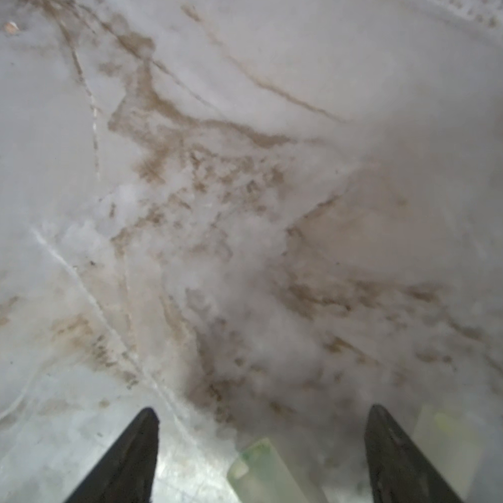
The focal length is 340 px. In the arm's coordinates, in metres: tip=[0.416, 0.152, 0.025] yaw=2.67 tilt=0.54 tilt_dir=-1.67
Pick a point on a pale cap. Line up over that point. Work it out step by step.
Pale cap: at (275, 481)
Where the gripper would land: (264, 410)
Gap right in the picture ≈ 0.003 m
Gap up in the picture ≈ -0.019 m
Picture right, in the arm's axes = (cos(yaw), sin(yaw)) = (cos(2.67), sin(2.67)) = (-0.891, 0.454)
Picture up, in the arm's axes = (-sin(yaw), cos(yaw)) = (-0.454, -0.891)
Move = gap right * picture right + gap up * picture up = 0.003 * (-0.891, 0.454) + (-0.019) * (-0.454, -0.891) = (0.006, 0.018) m
Goal = tip + move = (0.416, 0.152) + (0.006, 0.018) = (0.422, 0.170) m
Length of the move = sqrt(0.006^2 + 0.018^2) = 0.019 m
Already lined up (within 0.02 m)? 0.019 < 0.02, so yes
